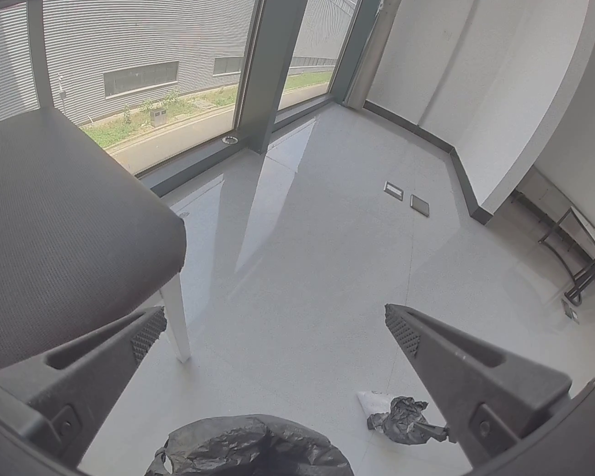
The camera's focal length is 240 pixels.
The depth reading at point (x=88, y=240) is 129 millimeters.
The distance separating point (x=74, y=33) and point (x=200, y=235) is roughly 638 millimeters.
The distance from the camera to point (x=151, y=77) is 495 millimeters.
